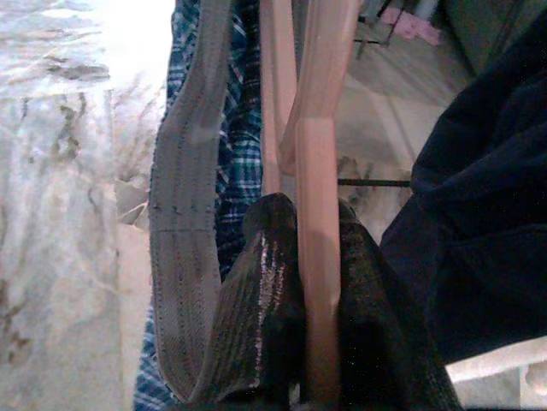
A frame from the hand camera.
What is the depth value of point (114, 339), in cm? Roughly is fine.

68cm.

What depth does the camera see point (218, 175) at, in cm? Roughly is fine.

16cm.

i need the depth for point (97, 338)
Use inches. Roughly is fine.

27in.

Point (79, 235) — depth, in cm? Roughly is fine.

78cm.

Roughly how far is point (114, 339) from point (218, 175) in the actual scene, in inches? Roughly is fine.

26in.

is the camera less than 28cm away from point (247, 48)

Yes.

